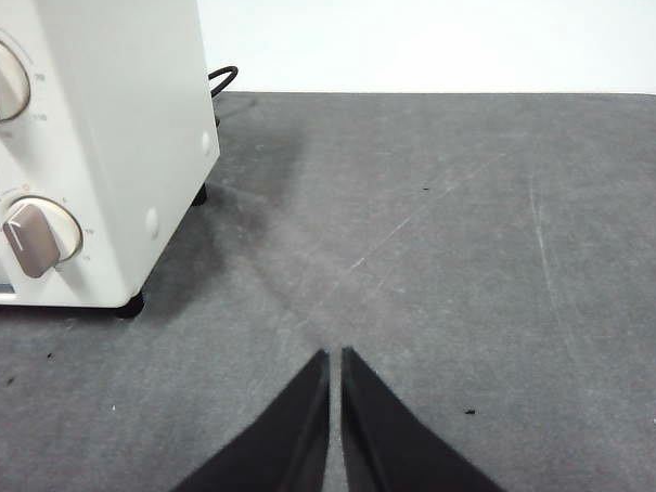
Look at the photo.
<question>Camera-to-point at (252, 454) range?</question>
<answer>approximately 7.5cm</answer>
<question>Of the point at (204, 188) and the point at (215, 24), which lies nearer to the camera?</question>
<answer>the point at (204, 188)</answer>
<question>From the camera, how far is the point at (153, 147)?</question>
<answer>approximately 28.9cm</answer>
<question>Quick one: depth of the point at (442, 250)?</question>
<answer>approximately 35.7cm</answer>
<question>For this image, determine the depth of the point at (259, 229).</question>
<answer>approximately 38.5cm</answer>
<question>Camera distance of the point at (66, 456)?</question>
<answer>approximately 22.5cm</answer>
